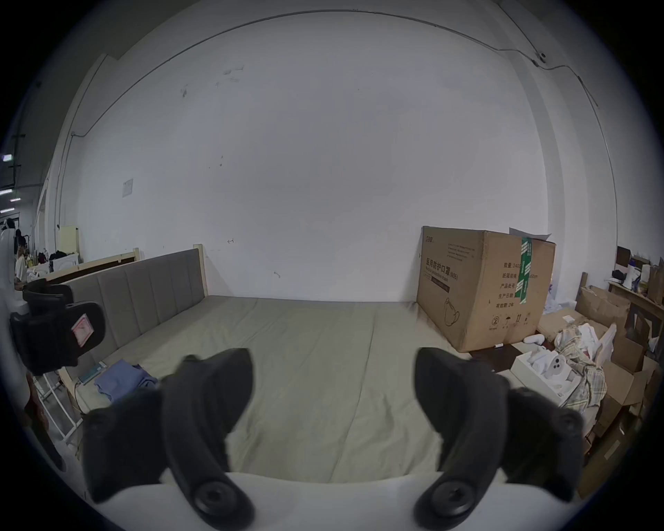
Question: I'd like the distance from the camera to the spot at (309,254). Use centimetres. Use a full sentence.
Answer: From the lens, the spot at (309,254) is about 121.3 centimetres away.

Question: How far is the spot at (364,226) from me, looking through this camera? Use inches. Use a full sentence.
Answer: Seen from the camera, the spot at (364,226) lies at a depth of 45.8 inches.

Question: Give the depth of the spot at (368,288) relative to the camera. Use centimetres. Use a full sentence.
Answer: Seen from the camera, the spot at (368,288) lies at a depth of 123.7 centimetres.

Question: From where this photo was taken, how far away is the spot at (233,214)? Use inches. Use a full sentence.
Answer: The range from the camera to the spot at (233,214) is 46.3 inches.

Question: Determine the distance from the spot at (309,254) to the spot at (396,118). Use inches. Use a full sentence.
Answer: Taking depth into account, the spot at (309,254) and the spot at (396,118) are 42.3 inches apart.

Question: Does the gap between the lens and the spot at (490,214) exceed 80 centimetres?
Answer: yes

